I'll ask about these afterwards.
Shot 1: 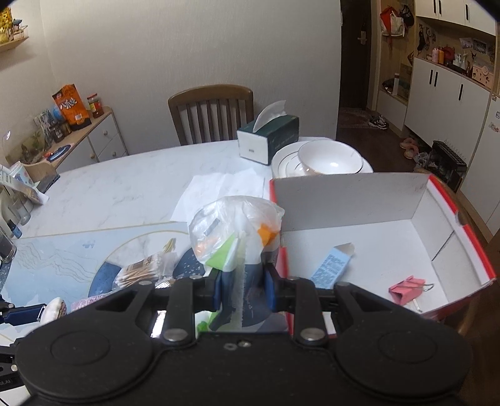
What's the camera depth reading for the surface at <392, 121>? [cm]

217

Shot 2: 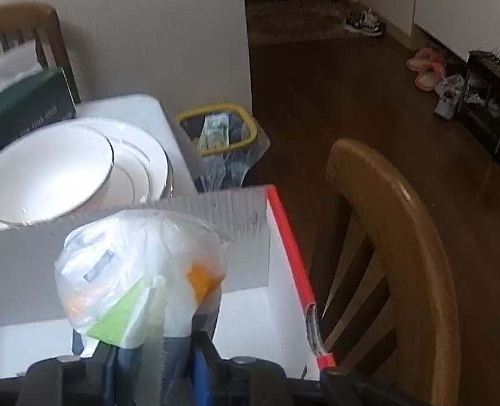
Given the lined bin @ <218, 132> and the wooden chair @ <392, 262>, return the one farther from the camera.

lined bin

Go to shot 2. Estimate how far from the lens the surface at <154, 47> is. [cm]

117

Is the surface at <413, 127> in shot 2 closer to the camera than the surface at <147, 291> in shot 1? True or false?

false

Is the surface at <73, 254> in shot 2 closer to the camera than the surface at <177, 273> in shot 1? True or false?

true

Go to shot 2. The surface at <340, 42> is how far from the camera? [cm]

236

